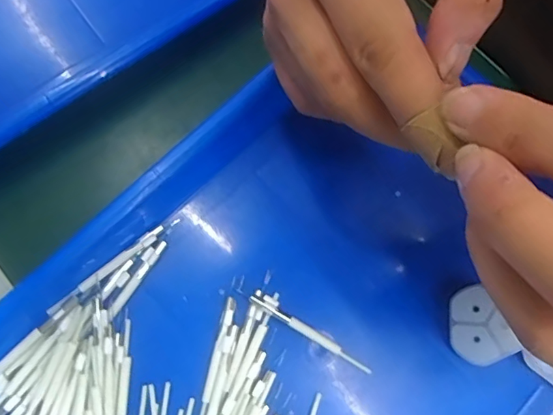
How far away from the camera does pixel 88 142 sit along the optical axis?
0.940 ft

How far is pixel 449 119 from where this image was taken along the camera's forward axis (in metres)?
0.15

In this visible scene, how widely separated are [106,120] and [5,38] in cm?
7.9

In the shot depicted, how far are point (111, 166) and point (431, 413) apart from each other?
0.22 metres

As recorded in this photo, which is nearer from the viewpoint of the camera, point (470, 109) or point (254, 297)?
point (470, 109)

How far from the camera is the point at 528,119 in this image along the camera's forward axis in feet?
0.45

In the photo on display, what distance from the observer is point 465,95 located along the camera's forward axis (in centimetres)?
14.9

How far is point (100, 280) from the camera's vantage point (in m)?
0.25

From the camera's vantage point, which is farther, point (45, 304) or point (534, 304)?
point (45, 304)

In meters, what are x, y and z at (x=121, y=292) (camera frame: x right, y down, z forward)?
(-0.081, 0.045, 0.251)

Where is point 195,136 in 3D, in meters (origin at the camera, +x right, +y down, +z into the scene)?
(-0.043, -0.037, 0.255)

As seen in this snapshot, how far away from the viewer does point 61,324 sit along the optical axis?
9.36 inches

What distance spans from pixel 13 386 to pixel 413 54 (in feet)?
0.76

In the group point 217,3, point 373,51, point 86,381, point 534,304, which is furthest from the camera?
point 217,3

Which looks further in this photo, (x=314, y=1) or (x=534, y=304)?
(x=314, y=1)

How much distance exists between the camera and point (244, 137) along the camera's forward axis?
26.7 centimetres

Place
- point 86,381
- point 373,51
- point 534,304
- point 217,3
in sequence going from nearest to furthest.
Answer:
point 534,304
point 373,51
point 86,381
point 217,3

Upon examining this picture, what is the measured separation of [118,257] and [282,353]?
0.323ft

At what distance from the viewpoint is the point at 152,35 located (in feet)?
0.89

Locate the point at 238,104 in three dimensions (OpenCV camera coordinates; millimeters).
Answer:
(-21, -55, 261)

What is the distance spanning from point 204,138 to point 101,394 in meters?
0.14

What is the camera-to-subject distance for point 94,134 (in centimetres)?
28.8
